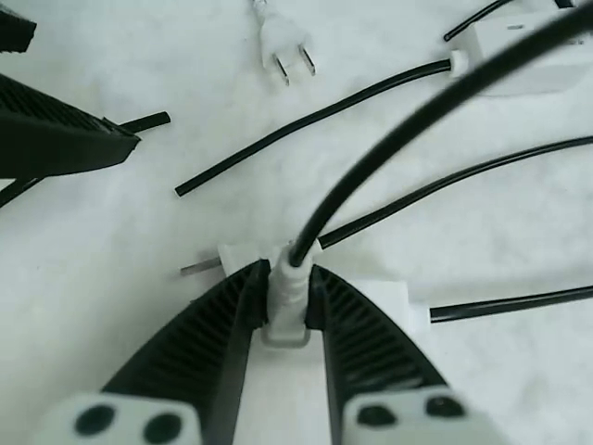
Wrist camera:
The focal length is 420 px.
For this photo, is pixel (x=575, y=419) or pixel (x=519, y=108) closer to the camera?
pixel (x=575, y=419)

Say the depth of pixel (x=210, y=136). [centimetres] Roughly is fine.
17 centimetres

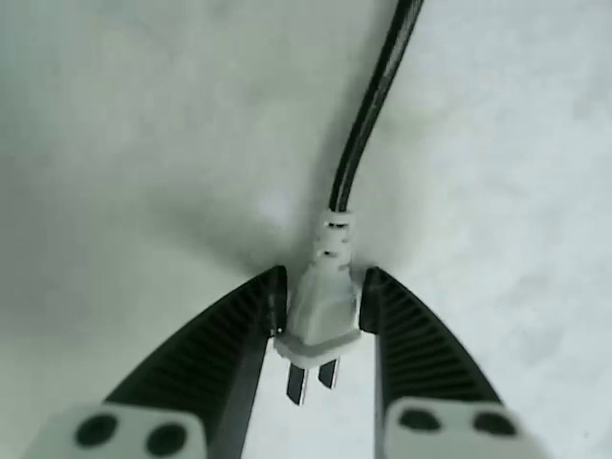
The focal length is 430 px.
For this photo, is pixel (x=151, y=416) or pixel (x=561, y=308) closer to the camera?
pixel (x=151, y=416)

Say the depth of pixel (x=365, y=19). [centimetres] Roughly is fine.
10 centimetres

